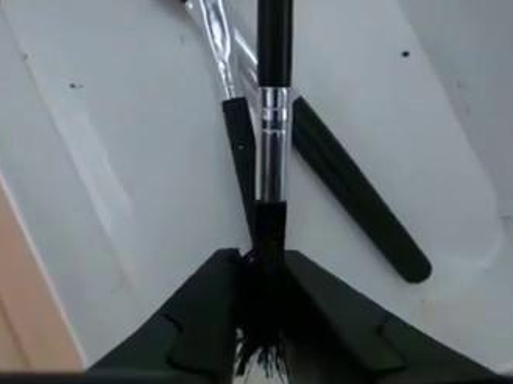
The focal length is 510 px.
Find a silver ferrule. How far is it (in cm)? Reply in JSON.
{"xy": [275, 96], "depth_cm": 10.0}
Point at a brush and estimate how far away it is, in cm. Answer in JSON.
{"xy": [326, 156], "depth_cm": 16.3}
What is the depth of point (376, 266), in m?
0.167
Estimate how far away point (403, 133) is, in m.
0.171
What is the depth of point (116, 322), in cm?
17.2
